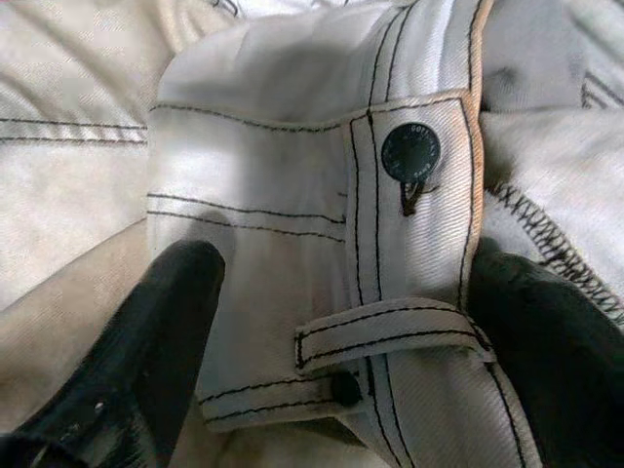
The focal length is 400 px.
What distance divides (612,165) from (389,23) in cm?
7.0

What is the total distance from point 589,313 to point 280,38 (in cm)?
12.1

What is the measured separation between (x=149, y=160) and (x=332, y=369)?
0.283 feet

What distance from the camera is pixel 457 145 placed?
9.2cm

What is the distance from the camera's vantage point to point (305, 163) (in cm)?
11.5

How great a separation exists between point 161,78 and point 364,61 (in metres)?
0.073

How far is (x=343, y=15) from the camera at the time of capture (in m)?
0.135

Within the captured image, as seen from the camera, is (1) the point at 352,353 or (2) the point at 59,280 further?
(2) the point at 59,280

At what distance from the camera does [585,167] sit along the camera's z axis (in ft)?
0.320

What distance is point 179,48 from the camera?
0.484 feet

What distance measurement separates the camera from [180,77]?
5.27 inches

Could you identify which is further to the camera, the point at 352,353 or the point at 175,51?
the point at 175,51

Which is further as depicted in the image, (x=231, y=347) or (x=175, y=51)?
(x=175, y=51)

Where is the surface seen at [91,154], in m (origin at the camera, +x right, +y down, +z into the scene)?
(-0.073, -0.025, 0.129)

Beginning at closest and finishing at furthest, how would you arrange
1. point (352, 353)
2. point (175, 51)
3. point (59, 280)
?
1. point (352, 353)
2. point (59, 280)
3. point (175, 51)

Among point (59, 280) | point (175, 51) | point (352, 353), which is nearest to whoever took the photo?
point (352, 353)

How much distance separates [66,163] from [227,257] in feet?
0.209

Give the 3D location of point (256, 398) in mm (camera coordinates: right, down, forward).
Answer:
(-13, 41, 95)

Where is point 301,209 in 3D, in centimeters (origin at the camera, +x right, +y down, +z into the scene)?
(-0.3, -0.6, 11.1)

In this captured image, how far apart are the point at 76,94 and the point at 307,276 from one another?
10.0 centimetres

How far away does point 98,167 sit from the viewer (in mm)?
129

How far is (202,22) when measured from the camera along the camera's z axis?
6.10 inches

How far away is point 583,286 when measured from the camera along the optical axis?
0.091 meters
